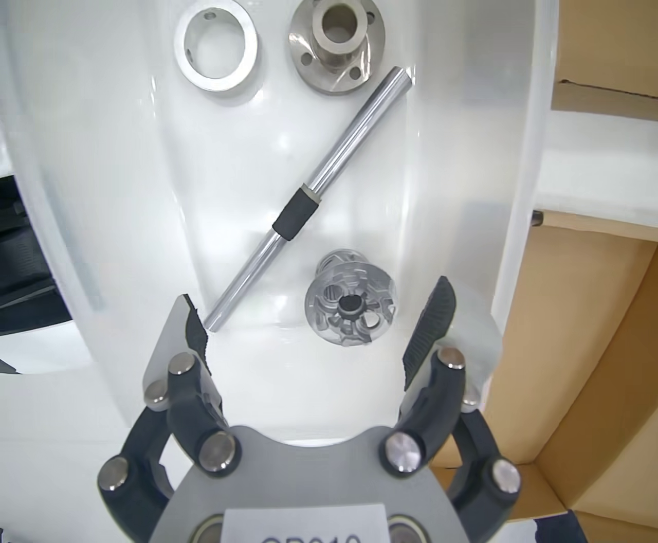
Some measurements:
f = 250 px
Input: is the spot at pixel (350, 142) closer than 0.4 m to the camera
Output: yep
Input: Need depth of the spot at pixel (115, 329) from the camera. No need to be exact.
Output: 22 cm
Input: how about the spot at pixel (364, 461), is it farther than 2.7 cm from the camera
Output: yep
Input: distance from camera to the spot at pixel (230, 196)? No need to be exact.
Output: 18 cm
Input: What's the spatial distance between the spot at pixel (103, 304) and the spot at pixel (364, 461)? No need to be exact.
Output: 26 cm
